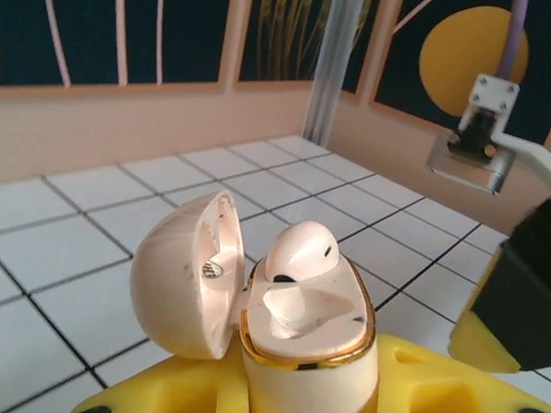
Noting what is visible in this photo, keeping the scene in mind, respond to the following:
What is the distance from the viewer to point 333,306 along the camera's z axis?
76 mm

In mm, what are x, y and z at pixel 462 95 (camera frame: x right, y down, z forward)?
(318, -189, 744)

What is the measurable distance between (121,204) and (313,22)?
1.624 ft

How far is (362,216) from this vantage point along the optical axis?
0.643 m

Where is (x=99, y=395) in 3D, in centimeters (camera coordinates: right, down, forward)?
(-2.5, 2.7, 6.7)

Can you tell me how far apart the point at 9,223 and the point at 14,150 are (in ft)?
0.344

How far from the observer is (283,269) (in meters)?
0.087

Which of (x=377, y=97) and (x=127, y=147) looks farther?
(x=377, y=97)

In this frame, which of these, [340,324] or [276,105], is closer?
[340,324]

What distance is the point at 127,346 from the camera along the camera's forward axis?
35.5 cm

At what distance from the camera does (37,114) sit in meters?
0.525

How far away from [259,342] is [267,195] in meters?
0.575

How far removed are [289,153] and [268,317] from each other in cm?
75.0

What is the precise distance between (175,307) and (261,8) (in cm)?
71.8

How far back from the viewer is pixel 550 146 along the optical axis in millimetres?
672

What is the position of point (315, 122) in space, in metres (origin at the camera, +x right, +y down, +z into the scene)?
(0.083, -0.173, 0.923)

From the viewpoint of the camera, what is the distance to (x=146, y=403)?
64mm

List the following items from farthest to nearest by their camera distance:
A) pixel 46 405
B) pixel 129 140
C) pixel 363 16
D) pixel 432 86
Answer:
1. pixel 363 16
2. pixel 432 86
3. pixel 129 140
4. pixel 46 405

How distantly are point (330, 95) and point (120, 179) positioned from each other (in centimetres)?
47.1

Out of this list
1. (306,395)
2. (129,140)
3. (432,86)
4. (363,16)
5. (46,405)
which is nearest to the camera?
(306,395)

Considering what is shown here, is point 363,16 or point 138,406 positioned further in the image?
point 363,16

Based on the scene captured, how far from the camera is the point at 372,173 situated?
31.88 inches

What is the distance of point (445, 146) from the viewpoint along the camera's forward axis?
0.759 feet
